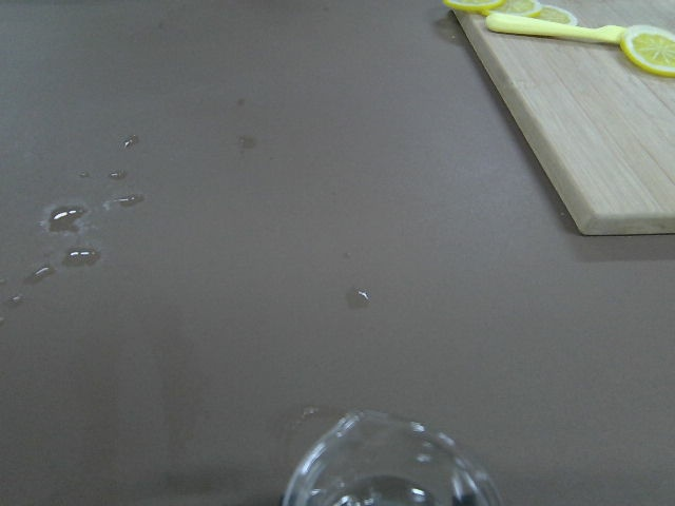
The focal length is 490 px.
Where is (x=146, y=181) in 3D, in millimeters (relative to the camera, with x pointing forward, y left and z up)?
(299, 118, 43)

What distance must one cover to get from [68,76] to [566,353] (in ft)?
1.294

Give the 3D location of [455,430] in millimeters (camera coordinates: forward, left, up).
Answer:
(204, -49, -75)

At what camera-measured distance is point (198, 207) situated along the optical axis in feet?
0.938

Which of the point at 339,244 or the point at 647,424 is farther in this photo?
the point at 339,244

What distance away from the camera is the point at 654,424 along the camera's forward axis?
0.210 m

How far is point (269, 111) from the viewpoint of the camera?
0.358 metres

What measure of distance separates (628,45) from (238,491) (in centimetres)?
43.6

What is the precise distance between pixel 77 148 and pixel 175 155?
0.210 feet

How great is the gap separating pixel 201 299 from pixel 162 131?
0.152 metres

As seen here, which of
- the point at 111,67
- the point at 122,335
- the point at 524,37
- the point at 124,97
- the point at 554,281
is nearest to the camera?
the point at 122,335

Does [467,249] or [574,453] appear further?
[467,249]

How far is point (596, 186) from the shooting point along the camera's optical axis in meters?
0.291

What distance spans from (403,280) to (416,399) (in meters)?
0.066

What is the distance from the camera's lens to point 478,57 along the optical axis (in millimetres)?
428

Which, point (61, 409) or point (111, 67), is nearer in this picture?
point (61, 409)

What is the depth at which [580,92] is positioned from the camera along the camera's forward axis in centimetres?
36.5

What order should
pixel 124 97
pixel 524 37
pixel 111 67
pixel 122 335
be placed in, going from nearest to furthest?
pixel 122 335 → pixel 124 97 → pixel 111 67 → pixel 524 37

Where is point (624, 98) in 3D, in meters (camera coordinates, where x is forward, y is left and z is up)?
(0.362, -0.213, 0.114)

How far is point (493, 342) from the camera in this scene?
0.234 metres

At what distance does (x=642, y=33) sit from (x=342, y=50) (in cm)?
25.5

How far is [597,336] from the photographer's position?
239 millimetres

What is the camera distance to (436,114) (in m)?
0.367
